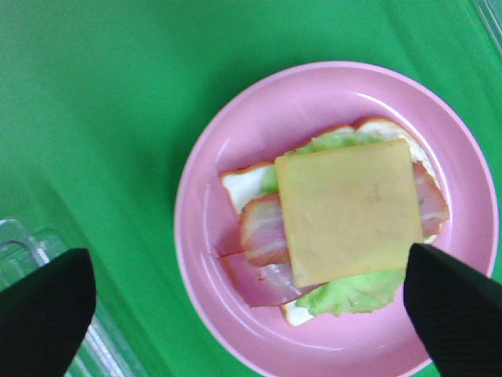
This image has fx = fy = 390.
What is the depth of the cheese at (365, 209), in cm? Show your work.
Physical span ≈ 8.8 cm
Opposite edges: (284, 222), (417, 202)
Apparent span = √((417 − 284)² + (222 − 202)²) = 134 px
Depth = focal length × physical span ÷ apparent span = 390 × 8.8 ÷ 134 = 25.6 cm
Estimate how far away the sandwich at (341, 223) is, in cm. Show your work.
Physical span ≈ 15.2 cm
Opposite edges: (226, 273), (438, 181)
Apparent span = √((438 − 226)² + (273 − 181)²) = 231 px
Depth = focal length × physical span ÷ apparent span = 390 × 15.2 ÷ 231 = 25.7 cm
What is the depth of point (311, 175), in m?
0.243
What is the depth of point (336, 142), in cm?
24.6
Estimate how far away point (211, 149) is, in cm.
24.3
